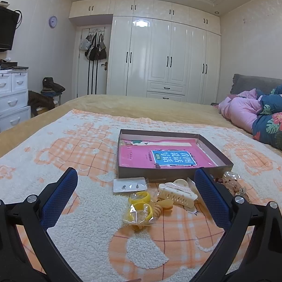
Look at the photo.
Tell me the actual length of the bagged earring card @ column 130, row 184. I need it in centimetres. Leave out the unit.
6.4
